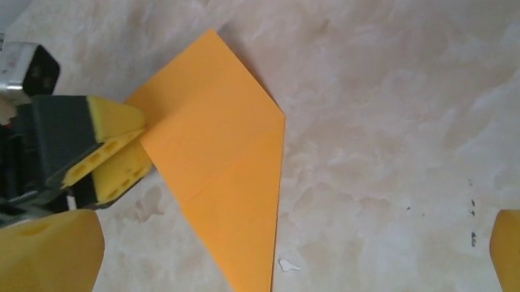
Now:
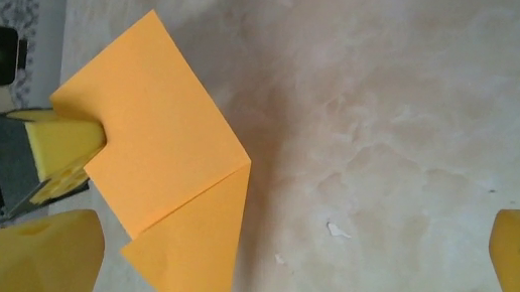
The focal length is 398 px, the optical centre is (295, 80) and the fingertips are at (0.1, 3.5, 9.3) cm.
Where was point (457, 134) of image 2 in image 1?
[379, 167]
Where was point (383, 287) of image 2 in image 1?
out of view
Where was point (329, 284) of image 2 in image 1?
out of view
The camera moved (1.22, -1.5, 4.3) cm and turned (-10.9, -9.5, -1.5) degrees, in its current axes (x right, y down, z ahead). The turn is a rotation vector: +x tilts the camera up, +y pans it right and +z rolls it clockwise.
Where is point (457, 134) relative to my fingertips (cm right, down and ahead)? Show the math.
In image 1: (379, 167)
Lens distortion: small
Without the rotation = (379, 167) rotated by (10.9, 9.5, 1.5) degrees = (447, 95)
Disparity in y = 95 - 134 = -39 px
Pixels from centre = 95 - 80 = 15 px
Depth = (focal length · move down - pixels from centre · move ahead) / disparity = (398 · (-1.5) - 15 · 4.3) / (-39) = (-597 - 64.5) / (-39) = -661.5 / (-39) = 17.0 cm
Right of the camera = (x - centre x) · depth / focal length = (457 - 295) · 17.0 / 398 = 6.9 cm
Down from the camera = (y - centre y) · depth / focal length = (134 - 80) · 17.0 / 398 = 2.3 cm
Offset = (right, down, depth) - fingertips = (6.9, 2.3, 17.0) - (0.1, 3.5, 9.3) = (6.8, -1.2, 7.7) cm
Between the fingers? no
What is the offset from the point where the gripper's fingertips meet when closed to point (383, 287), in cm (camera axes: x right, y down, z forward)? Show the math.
In image 1: out of view, so can't triangulate
Depth ≈ 18.8 cm
Right of the camera = (x - centre x) · depth / focal length = (383 - 295) · 18.8 / 398 = 4.2 cm
Down from the camera = (y - centre y) · depth / focal length = (287 - 80) · 18.8 / 398 = 9.8 cm
Offset = (right, down, depth) - fingertips = (4.2, 9.8, 18.8) - (0.1, 3.5, 9.3) = (4.1, 6.3, 9.5) cm
Between the fingers? no
